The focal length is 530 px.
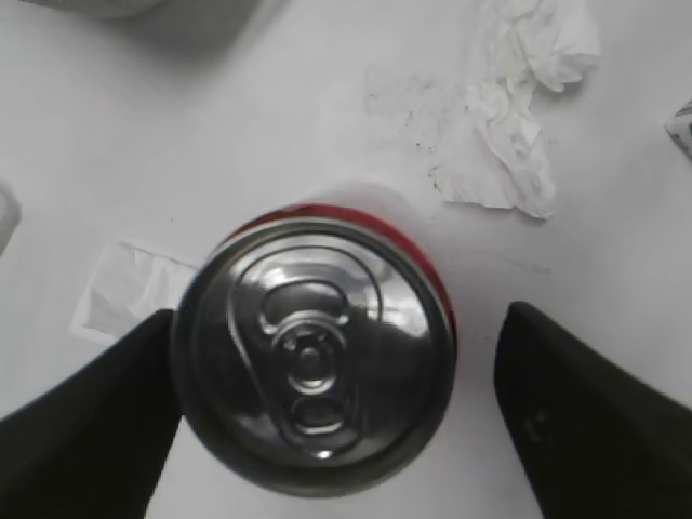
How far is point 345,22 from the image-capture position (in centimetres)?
23.1

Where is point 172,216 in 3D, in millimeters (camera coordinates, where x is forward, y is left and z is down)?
(248, 82, -11)

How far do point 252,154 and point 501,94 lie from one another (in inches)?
4.33

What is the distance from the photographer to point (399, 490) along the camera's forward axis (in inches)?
10.08

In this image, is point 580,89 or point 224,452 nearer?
point 224,452

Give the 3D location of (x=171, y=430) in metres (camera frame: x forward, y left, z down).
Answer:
(0.113, 0.037, 0.040)

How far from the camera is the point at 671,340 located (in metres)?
0.24

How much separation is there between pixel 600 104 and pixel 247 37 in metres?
0.15

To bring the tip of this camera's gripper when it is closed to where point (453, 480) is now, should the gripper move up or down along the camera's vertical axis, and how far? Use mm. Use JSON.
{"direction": "down", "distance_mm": 89}

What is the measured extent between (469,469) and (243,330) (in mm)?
194

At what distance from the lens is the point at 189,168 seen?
0.24 metres

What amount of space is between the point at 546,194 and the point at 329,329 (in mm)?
145

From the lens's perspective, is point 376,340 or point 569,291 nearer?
point 376,340

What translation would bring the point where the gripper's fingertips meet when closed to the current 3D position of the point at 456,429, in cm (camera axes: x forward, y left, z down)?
(12.8, -5.2, 6.3)

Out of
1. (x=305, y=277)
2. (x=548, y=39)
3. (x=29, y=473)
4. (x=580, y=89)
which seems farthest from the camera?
(x=580, y=89)

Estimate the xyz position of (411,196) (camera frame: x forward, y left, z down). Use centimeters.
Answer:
(23.7, -2.8, -2.0)

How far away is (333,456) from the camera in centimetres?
10.1

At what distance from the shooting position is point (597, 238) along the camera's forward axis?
0.23 meters

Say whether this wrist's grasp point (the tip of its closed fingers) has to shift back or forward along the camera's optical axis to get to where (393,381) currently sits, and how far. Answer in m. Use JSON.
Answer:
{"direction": "back", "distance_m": 0.023}

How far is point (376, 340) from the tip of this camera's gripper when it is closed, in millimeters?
25

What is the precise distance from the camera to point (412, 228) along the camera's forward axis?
0.784ft

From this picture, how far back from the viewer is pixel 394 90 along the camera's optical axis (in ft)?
0.76

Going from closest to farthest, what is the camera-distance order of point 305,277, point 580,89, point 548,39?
point 305,277, point 548,39, point 580,89

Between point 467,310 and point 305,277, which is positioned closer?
point 305,277

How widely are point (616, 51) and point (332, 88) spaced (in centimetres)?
12.0

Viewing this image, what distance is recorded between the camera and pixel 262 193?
0.24 meters

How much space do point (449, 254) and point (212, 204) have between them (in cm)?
11.1
